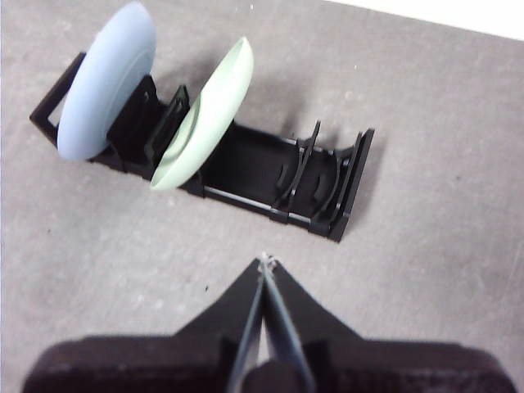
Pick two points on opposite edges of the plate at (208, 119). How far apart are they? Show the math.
Physical size ≈ 16.8 cm
Edge pixels: (164, 189), (252, 49)
Size in pixels = √((252 - 164)² + (189 - 49)²) = 165 px
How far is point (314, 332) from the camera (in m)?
0.08
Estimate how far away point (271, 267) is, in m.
0.12
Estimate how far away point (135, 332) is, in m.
0.41
